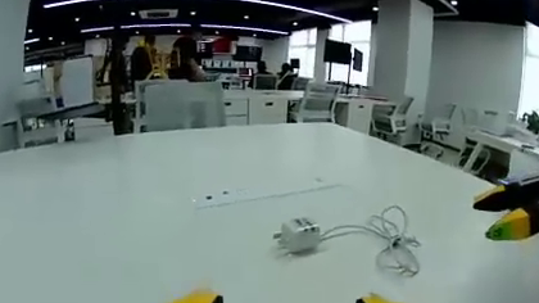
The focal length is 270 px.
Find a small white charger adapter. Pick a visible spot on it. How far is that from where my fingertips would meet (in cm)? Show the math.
Where the fingertips would meet: pixel (276, 272), depth: about 12.4 cm
Small white charger adapter: pixel (298, 236), depth: about 31.8 cm
Forward = object depth - fingertip depth = 31.8 - 12.4 = 19.4 cm
Right of the fingertips: about 2.2 cm
Down from the fingertips: about 3.3 cm
Straight-line distance = sqrt(forward^2 + right^2 + down^2) = sqrt(19.4^2 + 2.2^2 + 3.3^2) = 19.8 cm
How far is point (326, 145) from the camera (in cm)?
84.7
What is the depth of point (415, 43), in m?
3.54
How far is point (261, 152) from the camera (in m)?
0.73
